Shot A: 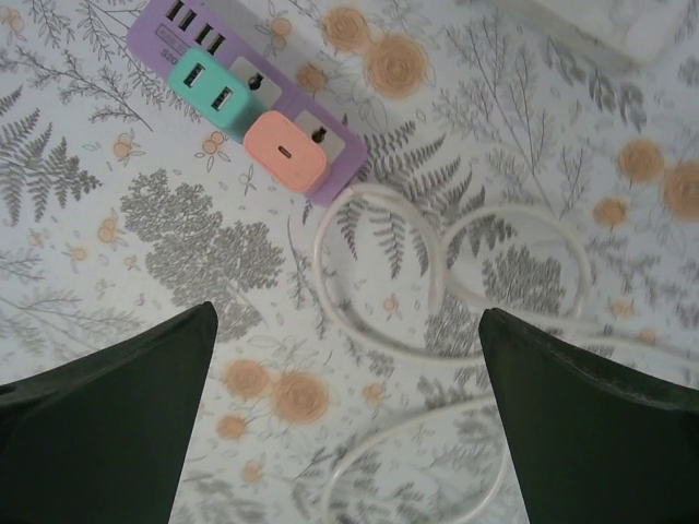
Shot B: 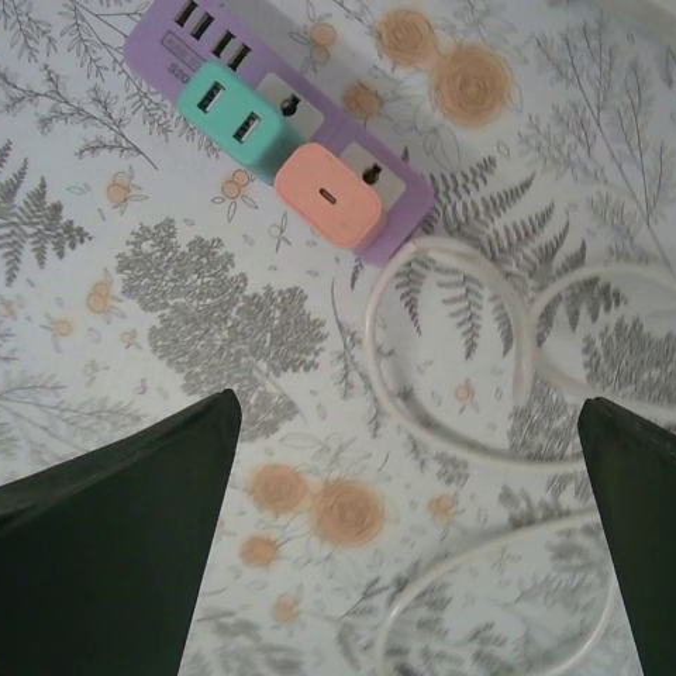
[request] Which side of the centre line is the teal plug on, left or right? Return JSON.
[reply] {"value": "left"}
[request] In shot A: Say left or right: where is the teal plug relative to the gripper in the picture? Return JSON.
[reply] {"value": "left"}
